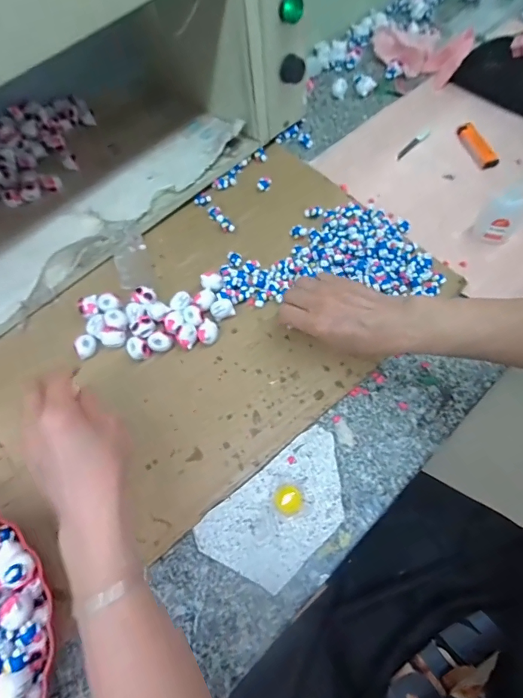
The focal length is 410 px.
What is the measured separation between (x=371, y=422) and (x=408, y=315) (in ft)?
0.403

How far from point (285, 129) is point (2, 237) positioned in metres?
0.422

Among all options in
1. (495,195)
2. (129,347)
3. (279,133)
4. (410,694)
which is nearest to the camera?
(410,694)

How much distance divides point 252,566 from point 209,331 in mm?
235

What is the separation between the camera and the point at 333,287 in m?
0.412

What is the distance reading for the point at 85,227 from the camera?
0.530 m

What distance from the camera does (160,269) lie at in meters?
0.512

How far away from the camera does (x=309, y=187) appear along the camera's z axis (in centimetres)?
56.1

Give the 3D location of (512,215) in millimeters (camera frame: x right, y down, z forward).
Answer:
(301, -159, 488)

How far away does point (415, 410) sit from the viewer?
0.427 m

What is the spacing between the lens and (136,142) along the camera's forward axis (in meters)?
0.606

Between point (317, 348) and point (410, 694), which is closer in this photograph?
point (410, 694)

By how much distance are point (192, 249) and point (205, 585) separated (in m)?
0.381

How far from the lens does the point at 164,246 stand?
0.530 metres

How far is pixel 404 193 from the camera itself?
56.4 cm

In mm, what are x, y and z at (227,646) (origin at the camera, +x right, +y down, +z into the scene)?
(-30, 255, 350)

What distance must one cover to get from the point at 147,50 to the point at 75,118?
16.7 cm

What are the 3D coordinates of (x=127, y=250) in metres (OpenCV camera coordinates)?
(-0.168, -0.123, 0.511)

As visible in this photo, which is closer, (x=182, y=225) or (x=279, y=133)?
(x=182, y=225)

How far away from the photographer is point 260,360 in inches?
17.83

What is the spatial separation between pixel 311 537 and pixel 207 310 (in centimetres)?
26.1

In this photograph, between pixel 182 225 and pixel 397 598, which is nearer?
pixel 397 598

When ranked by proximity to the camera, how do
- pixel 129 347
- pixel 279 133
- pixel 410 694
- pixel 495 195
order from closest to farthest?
pixel 410 694 → pixel 129 347 → pixel 495 195 → pixel 279 133
